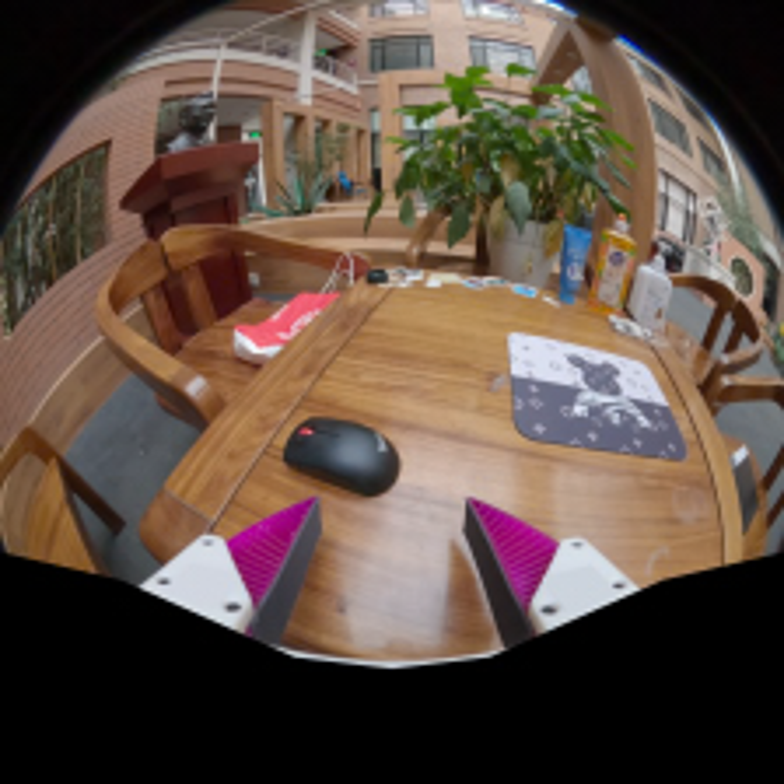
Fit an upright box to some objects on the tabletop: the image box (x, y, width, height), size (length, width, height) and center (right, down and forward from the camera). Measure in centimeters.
- black computer mouse: [284, 416, 115, 81]; [9.3, 4.9, 2.7]; [-4.1, 5.3, 24.4] cm

